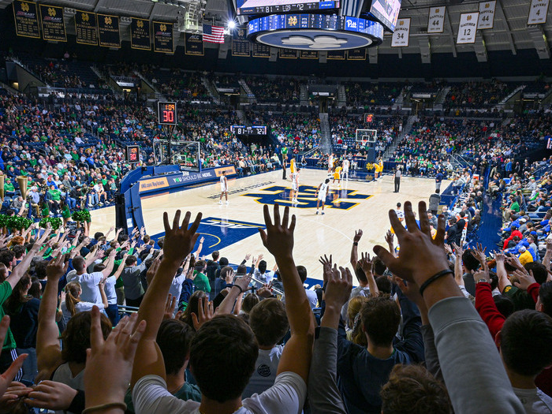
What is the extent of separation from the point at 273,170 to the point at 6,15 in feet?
66.1

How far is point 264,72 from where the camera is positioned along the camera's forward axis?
147 feet

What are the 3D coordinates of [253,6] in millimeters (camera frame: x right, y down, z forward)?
(-652, -5893, 13040)

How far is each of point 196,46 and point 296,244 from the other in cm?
2617

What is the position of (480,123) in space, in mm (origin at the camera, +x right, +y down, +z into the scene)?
(17438, -7115, 37163)

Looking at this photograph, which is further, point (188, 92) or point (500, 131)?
point (188, 92)

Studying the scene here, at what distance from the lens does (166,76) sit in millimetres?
40273

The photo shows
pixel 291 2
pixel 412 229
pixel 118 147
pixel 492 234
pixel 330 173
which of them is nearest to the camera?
pixel 412 229

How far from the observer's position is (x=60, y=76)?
106ft

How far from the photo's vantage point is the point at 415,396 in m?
1.44

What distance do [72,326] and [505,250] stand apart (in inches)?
427

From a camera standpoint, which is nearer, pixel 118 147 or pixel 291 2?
pixel 291 2

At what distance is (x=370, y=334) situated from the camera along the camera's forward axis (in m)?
2.29

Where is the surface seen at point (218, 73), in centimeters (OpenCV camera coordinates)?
(-561, -1314, 4381)

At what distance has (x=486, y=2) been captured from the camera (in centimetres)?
2058

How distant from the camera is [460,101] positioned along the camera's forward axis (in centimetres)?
3968

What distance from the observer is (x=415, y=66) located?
4082 cm

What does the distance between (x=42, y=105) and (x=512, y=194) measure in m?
26.4

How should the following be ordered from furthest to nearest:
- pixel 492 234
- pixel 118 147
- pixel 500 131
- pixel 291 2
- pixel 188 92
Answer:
pixel 188 92 → pixel 500 131 → pixel 118 147 → pixel 492 234 → pixel 291 2

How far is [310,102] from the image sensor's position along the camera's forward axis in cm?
4470

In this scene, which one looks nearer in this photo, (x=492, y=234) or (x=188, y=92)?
(x=492, y=234)

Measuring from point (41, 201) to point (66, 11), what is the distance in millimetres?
20730

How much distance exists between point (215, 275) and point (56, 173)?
1431 centimetres
